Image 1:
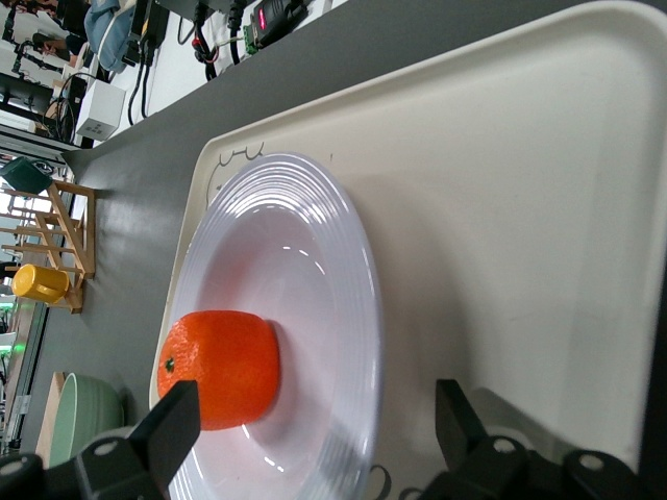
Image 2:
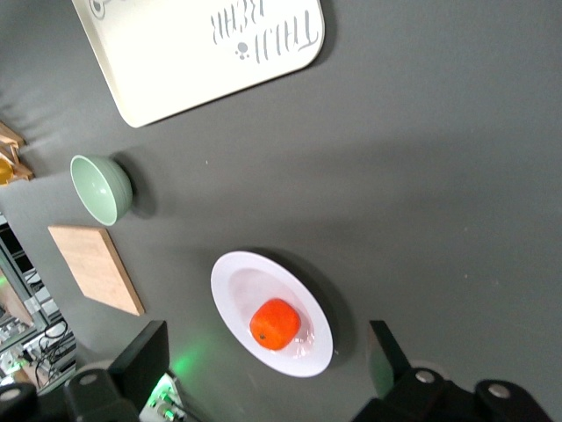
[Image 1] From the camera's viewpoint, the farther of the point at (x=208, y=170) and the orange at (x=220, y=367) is the point at (x=208, y=170).
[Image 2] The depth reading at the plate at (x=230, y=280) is 52.8 cm.
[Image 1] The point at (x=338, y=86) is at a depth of 26.0 cm.
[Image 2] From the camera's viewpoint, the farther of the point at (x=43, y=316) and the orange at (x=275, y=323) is the point at (x=43, y=316).
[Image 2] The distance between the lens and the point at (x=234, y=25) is 36.6 cm.
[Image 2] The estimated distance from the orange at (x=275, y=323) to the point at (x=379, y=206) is 22.7 cm.
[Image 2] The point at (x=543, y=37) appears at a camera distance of 23.5 cm.
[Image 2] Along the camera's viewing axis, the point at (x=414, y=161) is 32.0 cm out.
